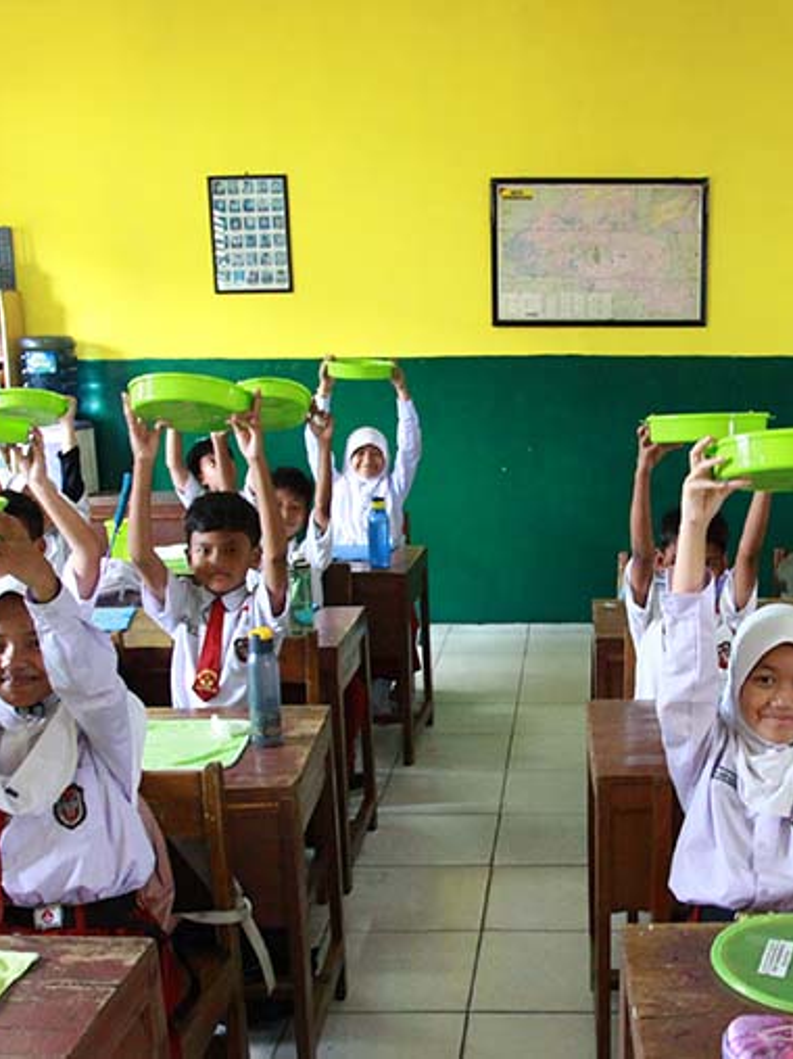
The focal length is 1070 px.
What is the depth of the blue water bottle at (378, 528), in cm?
405.1
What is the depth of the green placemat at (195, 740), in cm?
222.5
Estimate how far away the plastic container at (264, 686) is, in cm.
220.5
